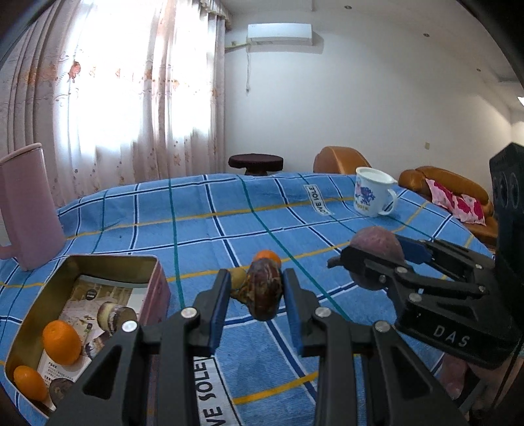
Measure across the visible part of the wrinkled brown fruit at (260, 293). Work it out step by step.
Actual span: about 3.5 cm
Opposite edges: (251, 315), (275, 262)
Span in the image = sqrt((275 - 251)^2 + (315 - 262)^2) = 58 px
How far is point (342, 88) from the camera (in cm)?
189.0
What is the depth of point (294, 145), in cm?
235.0
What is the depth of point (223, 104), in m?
2.190
